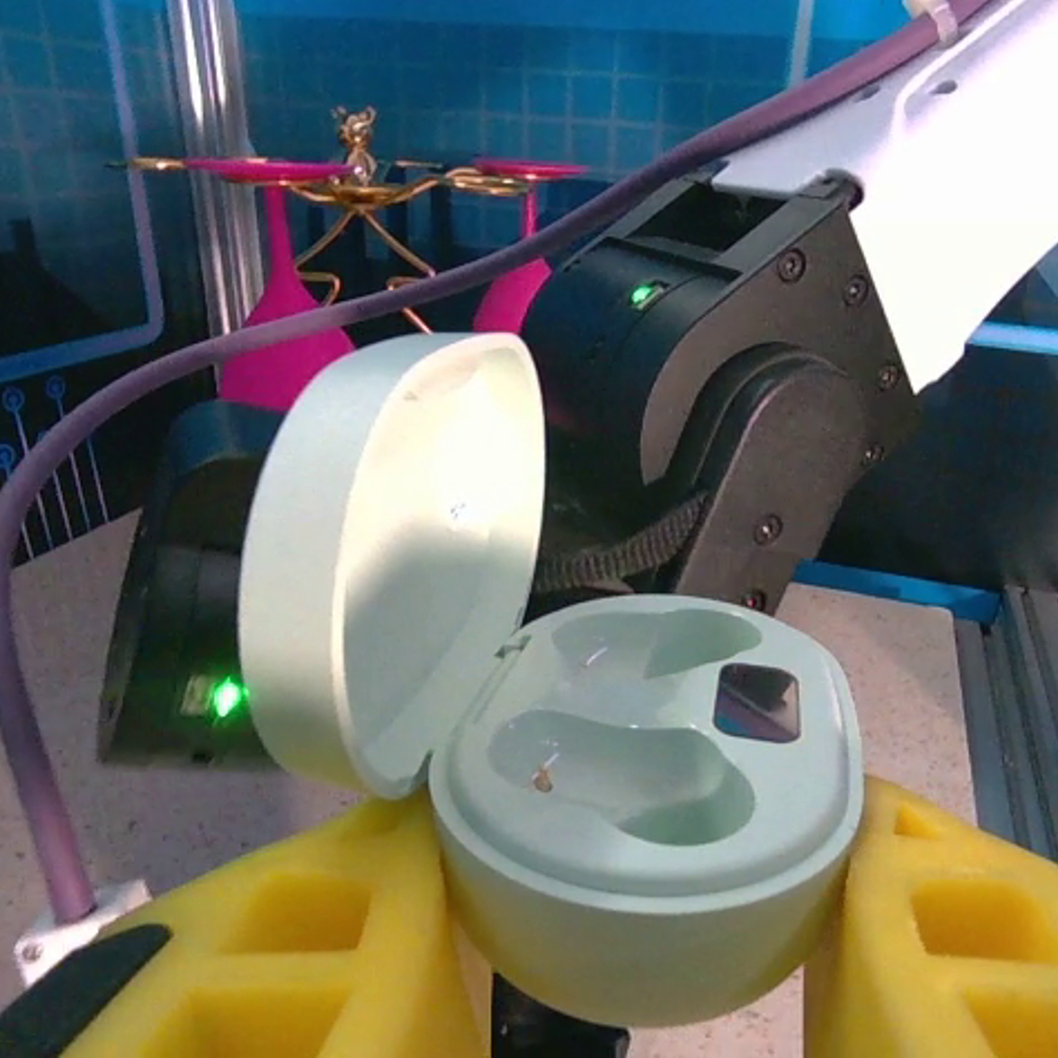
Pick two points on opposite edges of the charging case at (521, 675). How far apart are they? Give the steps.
Actual size ≈ 5.9 cm
Endpoints: (281, 431), (802, 960)
Size in pixels = sqrt((802 - 281)^2 + (960 - 431)^2) = 742 px
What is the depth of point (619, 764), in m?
0.079
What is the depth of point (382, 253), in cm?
78.1
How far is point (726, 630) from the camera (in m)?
0.104
